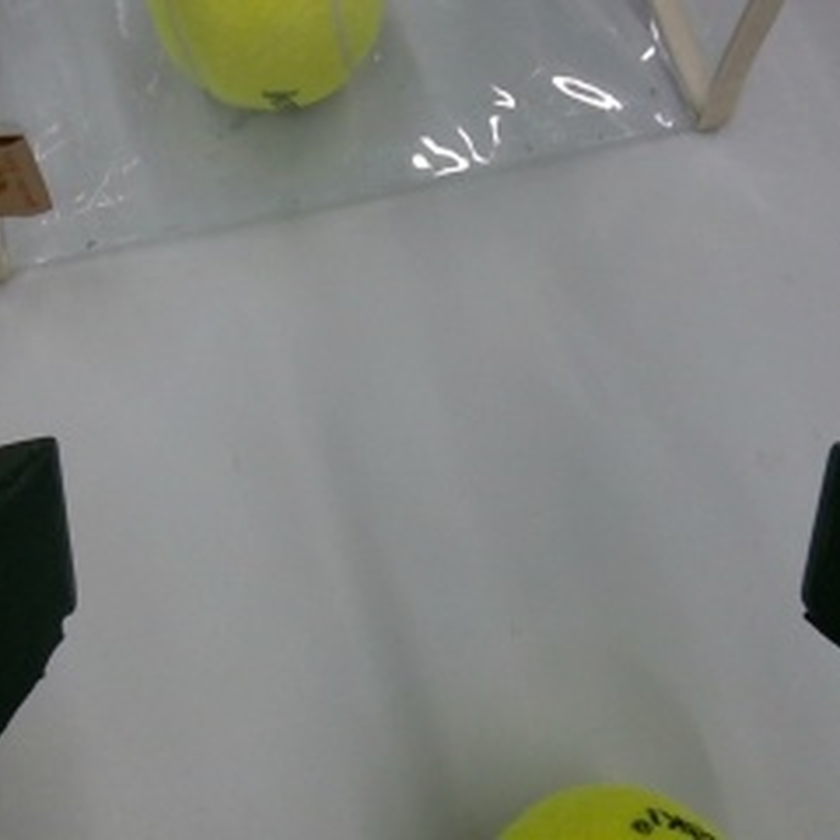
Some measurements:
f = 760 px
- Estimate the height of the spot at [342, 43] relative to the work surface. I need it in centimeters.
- 4.3 centimeters
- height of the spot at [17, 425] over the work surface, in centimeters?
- 0.0 centimeters
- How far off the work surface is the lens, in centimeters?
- 21.8 centimeters
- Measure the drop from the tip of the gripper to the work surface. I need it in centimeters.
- 10.9 centimeters
